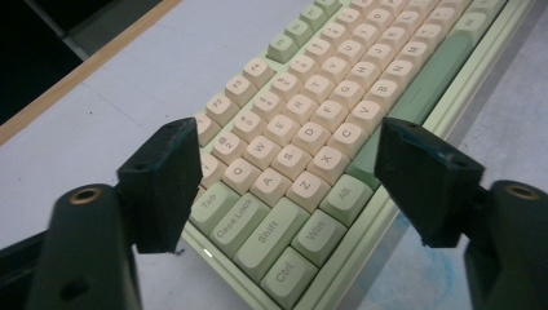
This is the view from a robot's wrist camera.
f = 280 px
- range to the keyboard located at column 310, row 116: 6.8 inches.
- front-most of the spot at pixel column 416, row 35, the spot at pixel column 51, row 203: The spot at pixel column 416, row 35.
- depth to the spot at pixel column 253, row 288: 5.1 inches.
- lens-to-spot at pixel column 135, row 142 distance: 9.9 inches.
- distance camera to the spot at pixel column 256, row 136: 6.8 inches.
- the spot at pixel column 480, row 275 camera depth: 2.6 inches.
